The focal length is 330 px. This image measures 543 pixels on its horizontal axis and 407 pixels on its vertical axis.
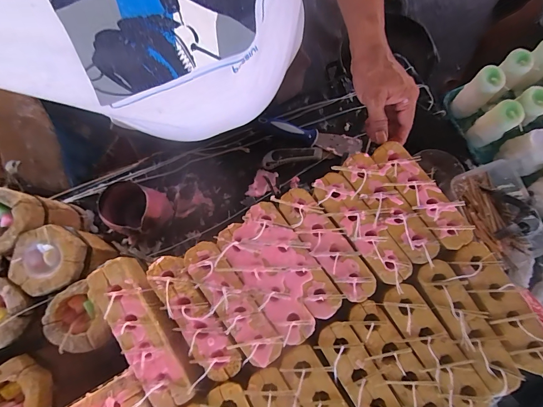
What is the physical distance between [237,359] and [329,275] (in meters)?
0.147

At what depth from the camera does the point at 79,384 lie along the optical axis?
0.561 m

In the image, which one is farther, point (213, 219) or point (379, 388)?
point (213, 219)

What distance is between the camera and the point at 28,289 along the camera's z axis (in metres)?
0.473

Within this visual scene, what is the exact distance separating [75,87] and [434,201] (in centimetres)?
40.4

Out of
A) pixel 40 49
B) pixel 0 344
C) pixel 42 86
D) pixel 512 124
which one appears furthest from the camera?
pixel 512 124

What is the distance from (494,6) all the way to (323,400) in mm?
2058

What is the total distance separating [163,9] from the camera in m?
0.253

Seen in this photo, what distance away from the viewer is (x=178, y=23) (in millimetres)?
272

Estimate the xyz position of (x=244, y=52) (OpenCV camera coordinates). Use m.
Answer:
(-0.025, -0.147, 0.327)

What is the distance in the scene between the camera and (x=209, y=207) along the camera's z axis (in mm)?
638

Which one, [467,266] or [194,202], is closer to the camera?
[467,266]

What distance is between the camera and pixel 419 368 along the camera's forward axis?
37.1 cm

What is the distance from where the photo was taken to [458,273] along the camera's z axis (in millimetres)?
393

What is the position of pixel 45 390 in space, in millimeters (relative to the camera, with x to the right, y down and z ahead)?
(-296, 246, 455)

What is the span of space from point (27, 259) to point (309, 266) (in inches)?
15.43

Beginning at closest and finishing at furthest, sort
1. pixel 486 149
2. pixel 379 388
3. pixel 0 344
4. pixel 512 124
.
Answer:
pixel 379 388
pixel 0 344
pixel 512 124
pixel 486 149

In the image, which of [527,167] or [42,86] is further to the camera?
[527,167]

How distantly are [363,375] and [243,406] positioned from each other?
0.141 m

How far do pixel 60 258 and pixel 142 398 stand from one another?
0.230m

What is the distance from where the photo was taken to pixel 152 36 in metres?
0.277

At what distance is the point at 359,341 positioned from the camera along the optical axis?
38.5cm

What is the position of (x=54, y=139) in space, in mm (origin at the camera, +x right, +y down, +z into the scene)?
(-548, -162, 887)
